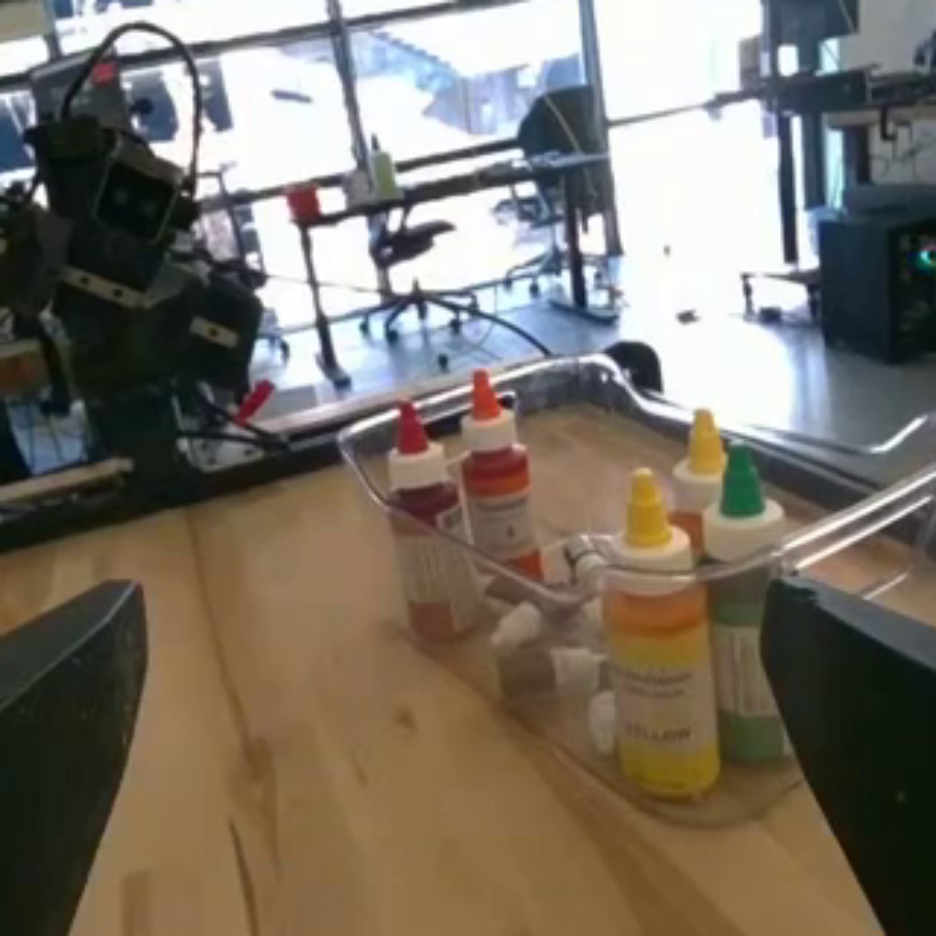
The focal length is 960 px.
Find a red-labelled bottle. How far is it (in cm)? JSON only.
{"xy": [434, 563], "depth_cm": 47.7}
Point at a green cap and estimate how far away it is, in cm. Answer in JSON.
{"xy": [747, 501], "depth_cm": 33.4}
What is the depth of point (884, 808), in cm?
8.8
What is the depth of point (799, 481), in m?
0.563
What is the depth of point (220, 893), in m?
0.344
